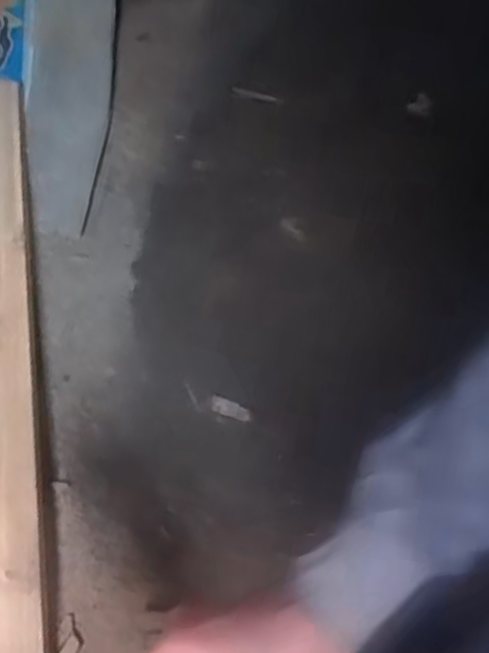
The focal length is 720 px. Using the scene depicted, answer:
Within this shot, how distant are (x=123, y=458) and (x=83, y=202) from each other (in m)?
0.39

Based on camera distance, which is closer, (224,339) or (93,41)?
(224,339)

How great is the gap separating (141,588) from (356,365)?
0.40 meters

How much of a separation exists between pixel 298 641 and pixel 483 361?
190mm

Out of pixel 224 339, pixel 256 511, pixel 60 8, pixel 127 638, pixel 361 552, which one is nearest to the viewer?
pixel 361 552

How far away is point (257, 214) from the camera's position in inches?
42.52

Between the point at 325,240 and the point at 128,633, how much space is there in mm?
606

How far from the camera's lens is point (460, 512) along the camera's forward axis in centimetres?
40.1

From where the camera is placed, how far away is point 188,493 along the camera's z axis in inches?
35.25

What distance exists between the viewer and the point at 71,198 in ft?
3.49

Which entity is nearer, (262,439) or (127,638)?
(127,638)

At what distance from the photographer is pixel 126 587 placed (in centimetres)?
84.1

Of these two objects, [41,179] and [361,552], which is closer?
[361,552]

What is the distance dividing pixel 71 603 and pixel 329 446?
376 mm

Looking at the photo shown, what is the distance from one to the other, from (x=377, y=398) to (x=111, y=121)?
584 millimetres

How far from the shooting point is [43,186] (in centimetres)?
108.0

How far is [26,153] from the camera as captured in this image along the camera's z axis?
3.579ft

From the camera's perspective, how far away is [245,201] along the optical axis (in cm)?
108.9

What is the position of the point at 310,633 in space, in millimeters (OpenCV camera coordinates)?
(36, 169, 389)

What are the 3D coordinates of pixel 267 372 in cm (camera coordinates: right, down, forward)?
(3.0, 6.4, 97.7)

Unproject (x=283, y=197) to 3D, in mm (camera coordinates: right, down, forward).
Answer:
(56, -188, 1091)

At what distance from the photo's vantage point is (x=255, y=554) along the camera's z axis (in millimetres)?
870

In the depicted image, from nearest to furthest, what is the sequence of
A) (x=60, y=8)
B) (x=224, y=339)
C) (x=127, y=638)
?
(x=127, y=638), (x=224, y=339), (x=60, y=8)
